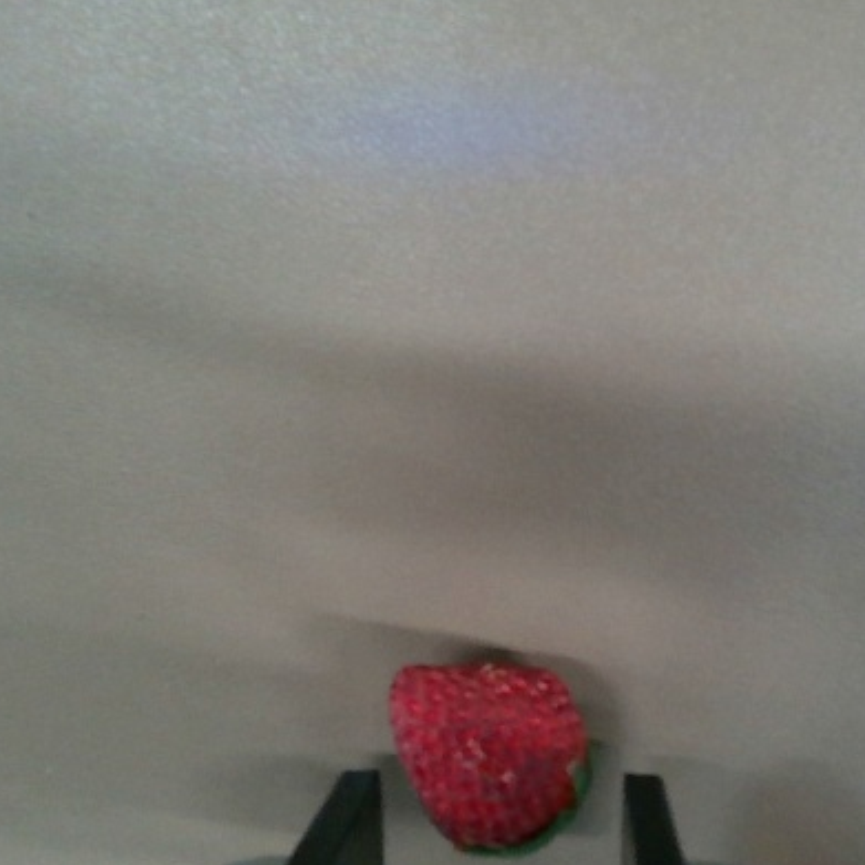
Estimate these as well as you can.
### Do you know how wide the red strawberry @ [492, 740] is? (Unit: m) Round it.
0.03

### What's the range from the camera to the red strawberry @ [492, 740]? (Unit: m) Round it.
0.14

